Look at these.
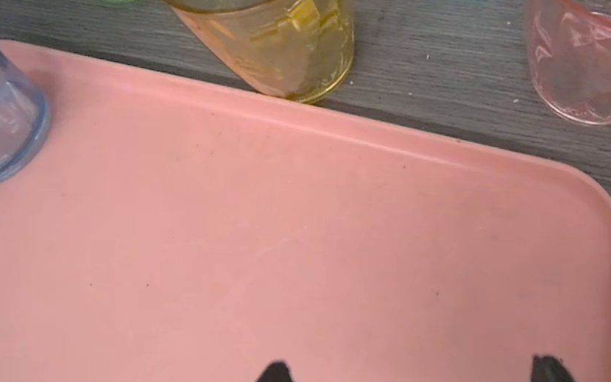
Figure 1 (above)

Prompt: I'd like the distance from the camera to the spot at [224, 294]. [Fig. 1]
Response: Approximately 9.8 in

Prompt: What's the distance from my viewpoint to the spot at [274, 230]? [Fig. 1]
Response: Approximately 9.9 in

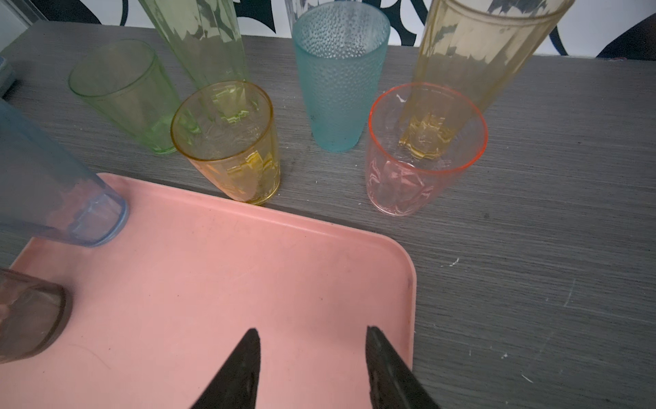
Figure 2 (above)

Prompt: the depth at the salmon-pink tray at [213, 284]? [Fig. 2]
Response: Approximately 8.5 in

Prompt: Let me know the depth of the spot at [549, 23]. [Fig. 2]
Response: Approximately 5.4 in

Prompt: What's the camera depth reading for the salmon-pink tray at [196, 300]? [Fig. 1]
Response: Approximately 9.9 in

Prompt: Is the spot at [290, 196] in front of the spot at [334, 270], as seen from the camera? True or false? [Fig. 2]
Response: False

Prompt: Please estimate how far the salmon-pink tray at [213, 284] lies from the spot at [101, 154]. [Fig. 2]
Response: Approximately 9.5 in

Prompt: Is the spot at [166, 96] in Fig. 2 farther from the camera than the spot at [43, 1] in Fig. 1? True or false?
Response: False

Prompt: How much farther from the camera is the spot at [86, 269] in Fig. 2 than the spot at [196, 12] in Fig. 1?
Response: 1.7 in

